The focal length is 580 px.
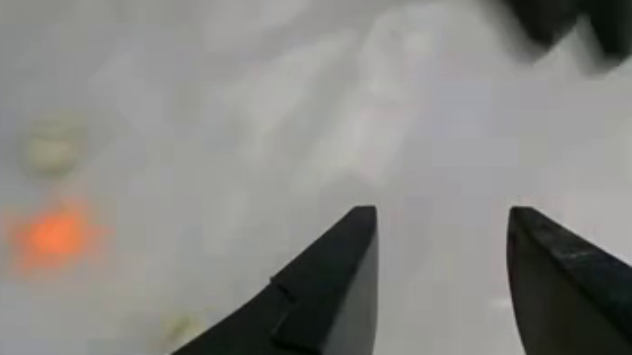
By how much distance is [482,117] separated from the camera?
0.896 ft

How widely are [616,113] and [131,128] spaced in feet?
0.771

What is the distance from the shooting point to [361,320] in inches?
3.27

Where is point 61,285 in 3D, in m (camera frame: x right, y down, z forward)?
(-0.079, 0.034, 0.199)

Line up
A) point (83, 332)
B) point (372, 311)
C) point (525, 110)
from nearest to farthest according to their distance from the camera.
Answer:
point (372, 311) < point (83, 332) < point (525, 110)

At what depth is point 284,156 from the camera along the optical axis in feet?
0.795

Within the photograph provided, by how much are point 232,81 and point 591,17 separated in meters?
0.187

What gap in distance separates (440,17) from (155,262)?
20.5 cm

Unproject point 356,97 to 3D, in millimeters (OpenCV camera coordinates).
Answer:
(19, -37, 270)

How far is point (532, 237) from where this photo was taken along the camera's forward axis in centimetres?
9.0

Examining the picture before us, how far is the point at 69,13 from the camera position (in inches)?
11.00

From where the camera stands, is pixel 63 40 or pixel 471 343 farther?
pixel 63 40

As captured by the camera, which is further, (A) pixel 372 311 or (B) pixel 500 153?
(B) pixel 500 153

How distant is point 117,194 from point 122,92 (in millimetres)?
52

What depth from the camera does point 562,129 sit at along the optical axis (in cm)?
27.5

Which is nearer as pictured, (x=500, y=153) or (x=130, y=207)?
(x=130, y=207)

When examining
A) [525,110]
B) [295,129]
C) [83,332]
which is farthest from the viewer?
[525,110]

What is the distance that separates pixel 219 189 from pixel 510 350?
0.121 m

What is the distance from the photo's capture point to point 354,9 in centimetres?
31.3

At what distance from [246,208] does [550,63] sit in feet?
0.627

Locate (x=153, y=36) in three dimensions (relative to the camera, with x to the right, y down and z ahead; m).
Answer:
(-0.073, -0.065, 0.277)

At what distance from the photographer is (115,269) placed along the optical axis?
0.204 metres

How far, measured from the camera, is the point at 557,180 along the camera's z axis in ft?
0.833
